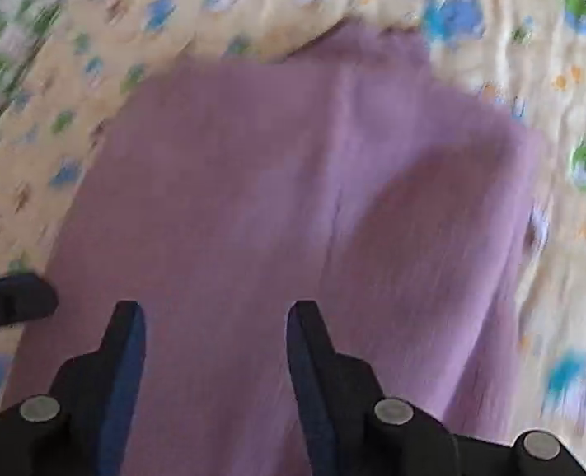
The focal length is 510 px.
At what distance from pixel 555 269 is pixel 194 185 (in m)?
0.162

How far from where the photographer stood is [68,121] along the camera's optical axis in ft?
1.240

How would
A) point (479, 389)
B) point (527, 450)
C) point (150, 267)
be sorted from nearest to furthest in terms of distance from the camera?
point (527, 450), point (479, 389), point (150, 267)

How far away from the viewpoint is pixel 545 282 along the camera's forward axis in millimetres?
182

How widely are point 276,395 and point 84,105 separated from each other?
0.990ft

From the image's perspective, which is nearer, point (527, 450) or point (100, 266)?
point (527, 450)

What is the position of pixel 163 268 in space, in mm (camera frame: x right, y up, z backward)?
(-56, -13, -215)

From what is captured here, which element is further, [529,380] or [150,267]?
[150,267]

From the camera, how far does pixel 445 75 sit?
8.64 inches

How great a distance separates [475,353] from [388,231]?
0.052m

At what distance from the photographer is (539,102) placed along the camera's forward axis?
0.639 feet

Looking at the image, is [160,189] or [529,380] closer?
[529,380]

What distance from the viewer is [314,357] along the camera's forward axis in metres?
0.101

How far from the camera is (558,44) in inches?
7.65

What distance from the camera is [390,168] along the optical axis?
0.601 ft

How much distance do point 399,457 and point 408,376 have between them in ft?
0.277

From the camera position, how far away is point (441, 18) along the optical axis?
22.6cm

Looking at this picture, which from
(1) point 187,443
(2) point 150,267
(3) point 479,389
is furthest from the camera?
(2) point 150,267

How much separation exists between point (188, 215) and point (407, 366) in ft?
0.388

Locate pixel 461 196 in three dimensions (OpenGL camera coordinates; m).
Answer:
(0.058, 0.013, -0.168)

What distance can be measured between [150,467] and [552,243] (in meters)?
0.180

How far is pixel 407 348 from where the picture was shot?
159mm

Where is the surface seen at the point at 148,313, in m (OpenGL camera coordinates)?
(-0.060, -0.033, -0.208)
